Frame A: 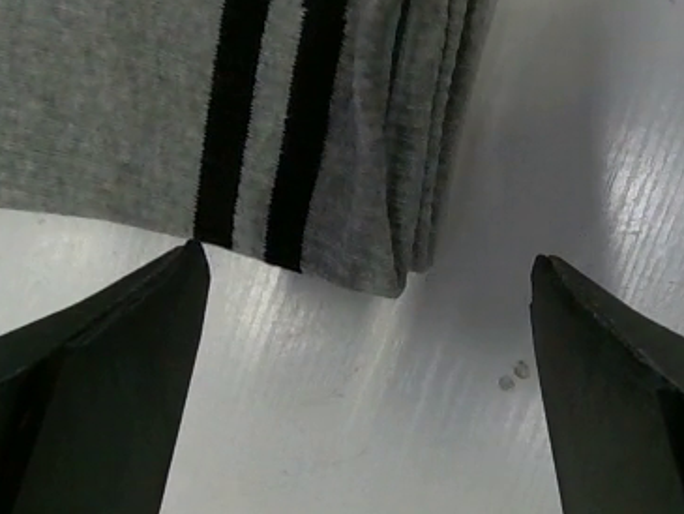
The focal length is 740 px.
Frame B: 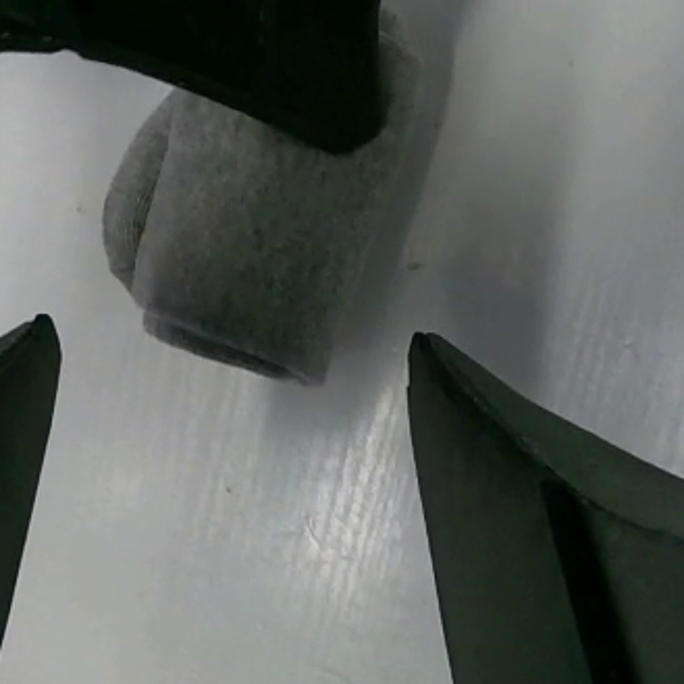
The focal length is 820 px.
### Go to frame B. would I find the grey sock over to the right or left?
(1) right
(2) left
(2) left

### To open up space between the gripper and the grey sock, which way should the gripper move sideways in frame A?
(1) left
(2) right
(2) right

